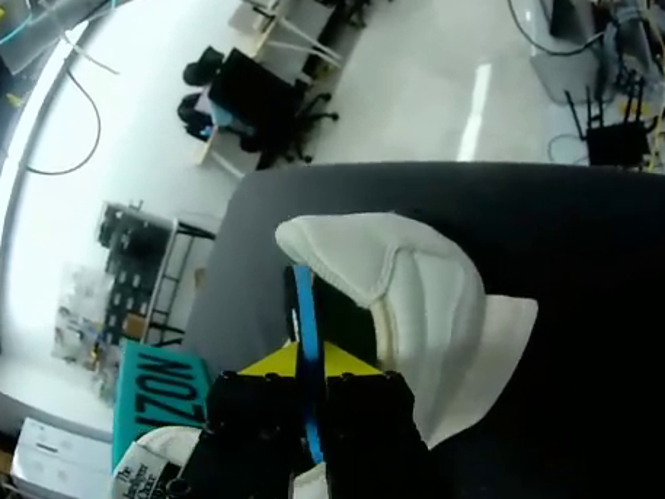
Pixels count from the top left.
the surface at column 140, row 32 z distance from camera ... 2.06 meters
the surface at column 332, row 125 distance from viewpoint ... 2.17 meters
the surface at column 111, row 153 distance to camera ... 2.25 meters
